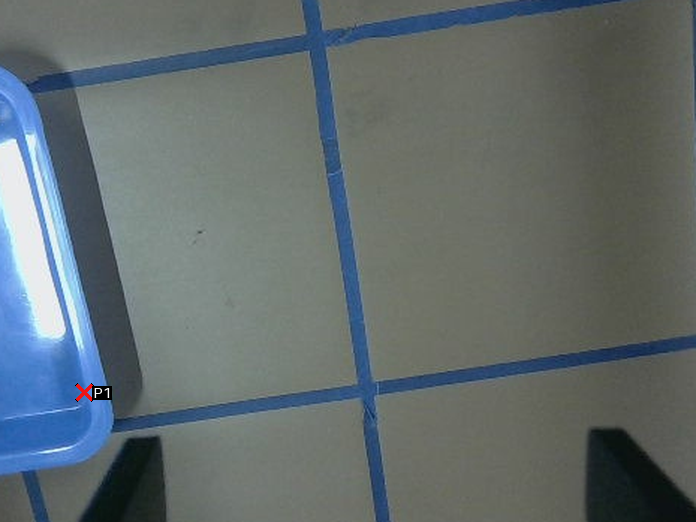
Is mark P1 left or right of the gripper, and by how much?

left by 17.5 centimeters

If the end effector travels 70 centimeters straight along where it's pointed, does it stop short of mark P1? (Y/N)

N

